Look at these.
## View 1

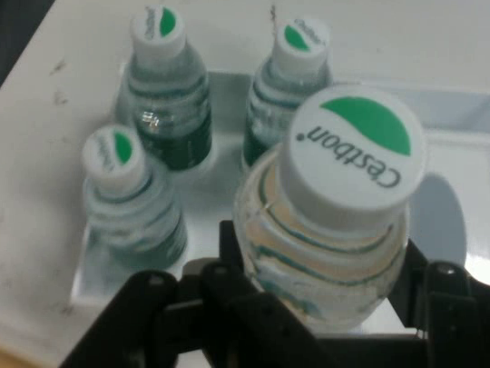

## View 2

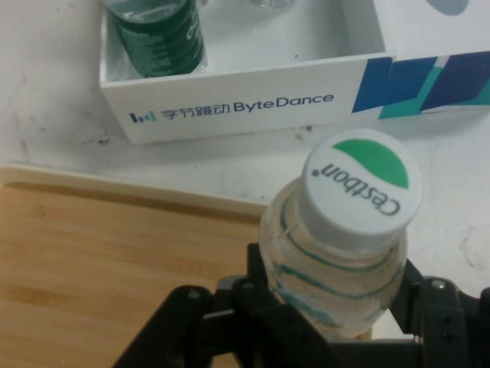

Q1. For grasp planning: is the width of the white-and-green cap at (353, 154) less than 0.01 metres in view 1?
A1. nope

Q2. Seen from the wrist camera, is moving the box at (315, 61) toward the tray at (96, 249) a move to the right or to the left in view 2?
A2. left

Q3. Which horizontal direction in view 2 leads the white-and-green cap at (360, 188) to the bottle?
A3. left

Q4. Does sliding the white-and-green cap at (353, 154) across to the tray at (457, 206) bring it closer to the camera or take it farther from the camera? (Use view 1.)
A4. farther

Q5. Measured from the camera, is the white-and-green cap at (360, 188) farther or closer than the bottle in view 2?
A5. closer

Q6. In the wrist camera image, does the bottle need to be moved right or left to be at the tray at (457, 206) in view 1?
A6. right

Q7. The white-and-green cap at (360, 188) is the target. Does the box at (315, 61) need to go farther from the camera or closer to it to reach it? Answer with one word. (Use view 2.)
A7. closer

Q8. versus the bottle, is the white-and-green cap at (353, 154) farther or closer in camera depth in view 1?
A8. closer

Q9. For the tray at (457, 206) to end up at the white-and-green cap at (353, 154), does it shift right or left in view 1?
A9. left

